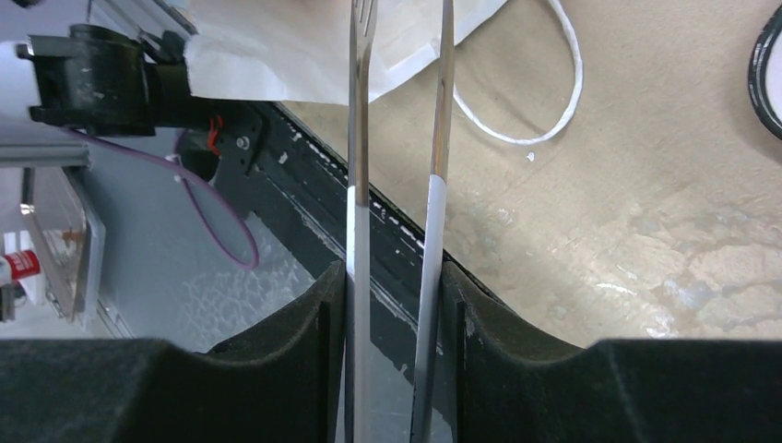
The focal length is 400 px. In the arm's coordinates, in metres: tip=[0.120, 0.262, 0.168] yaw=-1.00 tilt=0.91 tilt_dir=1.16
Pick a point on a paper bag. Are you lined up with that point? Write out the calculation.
Paper bag: pixel (267, 53)
Where the gripper would land if it went straight down: (526, 216)
Gap right in the image ≈ -0.126 m
Gap up in the image ≈ 0.104 m
Image right, in the arm's axes = (cos(yaw), sin(yaw)) = (cos(-1.00), sin(-1.00)) = (0.540, -0.841)
Image up, in the arm's axes = (-sin(yaw), cos(yaw)) = (0.841, 0.540)
Move = gap right * image right + gap up * image up = -0.126 * (0.540, -0.841) + 0.104 * (0.841, 0.540) = (0.019, 0.162) m
New position = tip + move = (0.120, 0.262) + (0.019, 0.162) = (0.139, 0.424) m
Length of the move = sqrt(0.019^2 + 0.162^2) = 0.163 m
Lined up (within 0.02 m)? 0.163 >= 0.02, so no
